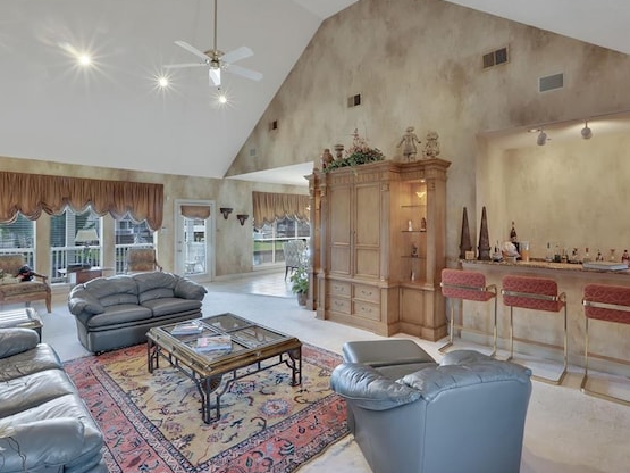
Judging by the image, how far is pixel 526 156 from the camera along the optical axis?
5.25 meters

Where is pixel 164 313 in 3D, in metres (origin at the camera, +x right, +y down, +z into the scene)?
(-1.96, 1.00, 4.60)

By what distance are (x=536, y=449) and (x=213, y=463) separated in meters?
2.19

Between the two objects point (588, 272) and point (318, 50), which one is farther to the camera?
point (318, 50)

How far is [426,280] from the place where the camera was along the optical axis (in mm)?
4940

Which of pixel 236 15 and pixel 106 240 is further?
pixel 106 240

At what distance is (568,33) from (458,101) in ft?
4.55

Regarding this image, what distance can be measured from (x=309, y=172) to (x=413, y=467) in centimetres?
648

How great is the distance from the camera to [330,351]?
4.24m

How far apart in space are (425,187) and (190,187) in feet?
19.8

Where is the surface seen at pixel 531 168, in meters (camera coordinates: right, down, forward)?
(3.24, -1.01, 5.21)

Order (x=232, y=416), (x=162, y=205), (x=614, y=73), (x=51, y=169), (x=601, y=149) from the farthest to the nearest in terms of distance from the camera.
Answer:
(x=162, y=205) > (x=51, y=169) > (x=601, y=149) > (x=614, y=73) > (x=232, y=416)

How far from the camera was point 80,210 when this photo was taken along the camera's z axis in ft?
23.3

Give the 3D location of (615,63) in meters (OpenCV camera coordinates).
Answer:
(3.06, -1.76, 3.53)

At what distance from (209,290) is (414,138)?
5476 millimetres

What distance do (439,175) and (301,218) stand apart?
693 centimetres

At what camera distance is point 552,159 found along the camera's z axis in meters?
5.05

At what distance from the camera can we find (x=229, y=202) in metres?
9.52

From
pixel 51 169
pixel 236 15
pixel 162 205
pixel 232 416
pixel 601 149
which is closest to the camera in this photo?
pixel 232 416

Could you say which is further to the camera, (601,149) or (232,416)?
(601,149)

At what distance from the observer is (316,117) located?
21.5 ft

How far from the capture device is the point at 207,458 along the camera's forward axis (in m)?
2.33

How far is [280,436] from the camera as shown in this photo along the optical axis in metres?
2.57
